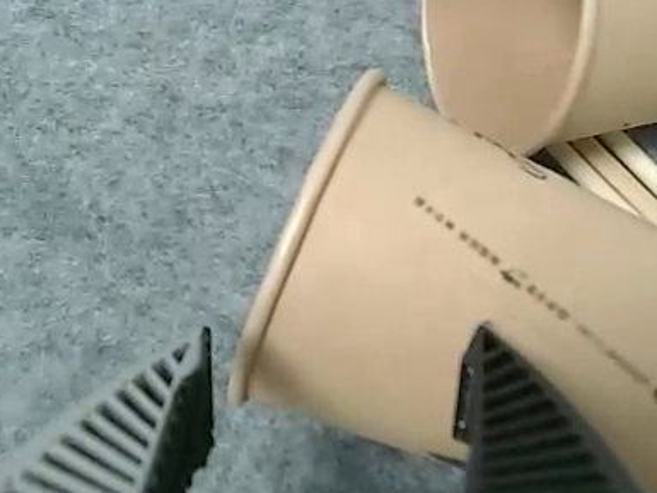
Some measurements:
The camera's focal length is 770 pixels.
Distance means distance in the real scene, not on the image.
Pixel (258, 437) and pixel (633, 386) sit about 81 millimeters from each other.
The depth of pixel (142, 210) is 200 millimeters.
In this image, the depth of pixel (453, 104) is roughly 206 millimeters.
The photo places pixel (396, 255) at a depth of 126 millimeters.
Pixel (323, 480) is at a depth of 169 millimeters.
